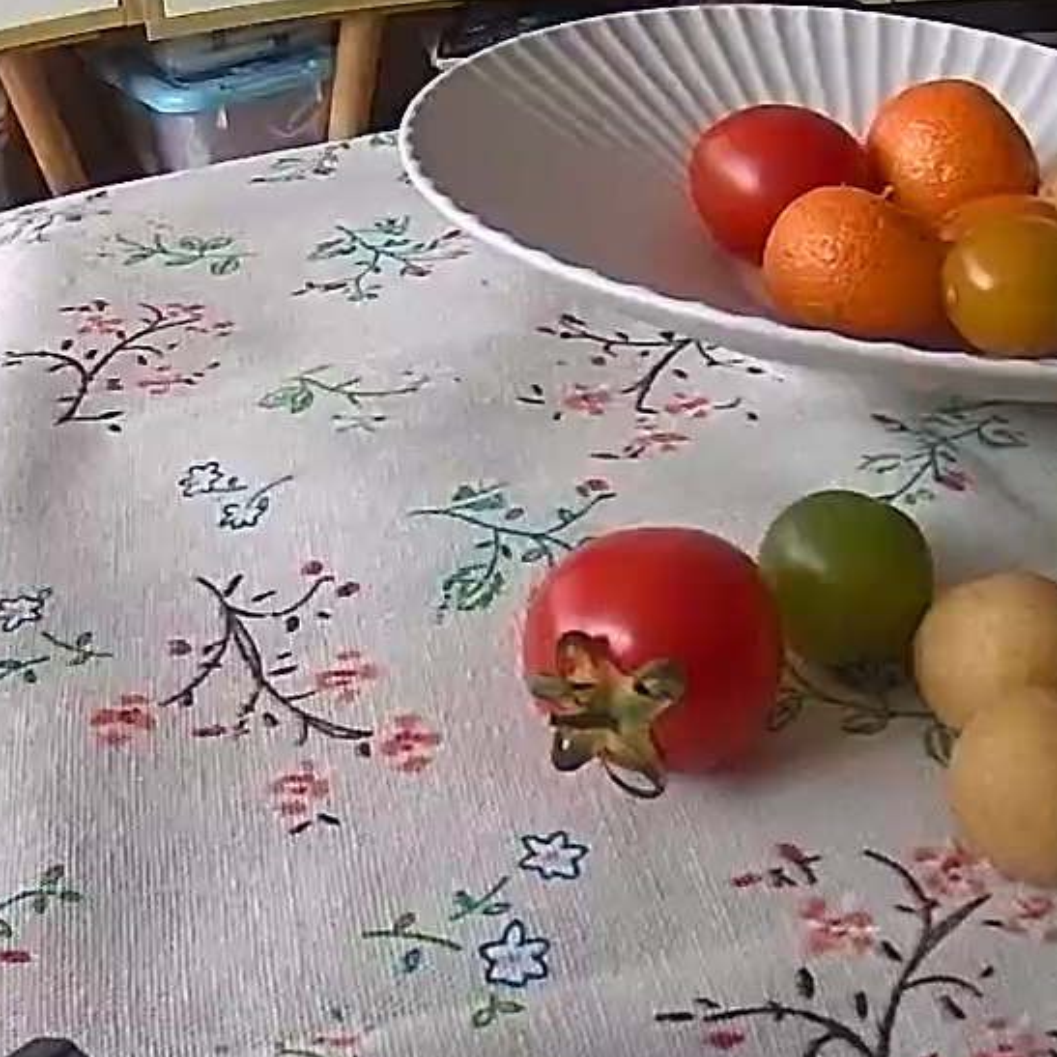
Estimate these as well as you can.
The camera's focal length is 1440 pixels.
Operator: Seen from the wrist camera, is moving the green tomato located at (849, 565) toward the white ribbed bowl located at (559, 136) a move to the right or to the left?
Robot: Left.
Operator: right or left: where does the green tomato located at (849, 565) have to go to get to the red tomato located at (644, 634)?
Robot: Left.
Operator: Do you think the red tomato located at (644, 634) is too wide for the gripper fingers if they open to 8 cm? Answer yes or no.
Robot: No.
Operator: Thinking about the green tomato located at (849, 565), would the white ribbed bowl located at (559, 136) need to go farther away from the camera or closer to the camera to end up in the same spot?
Robot: Closer.
Operator: quick depth q: does the white ribbed bowl located at (559, 136) need to go farther from the cam or closer to the cam to get to the red tomato located at (644, 634)?
Robot: Closer.
Operator: The white ribbed bowl located at (559, 136) is the goal: which vertical direction on screen gets the green tomato located at (849, 565) there?
Robot: Up.
Operator: vertically in the picture, does the red tomato located at (644, 634) go down or up to reach the white ribbed bowl located at (559, 136)?
Robot: Up.
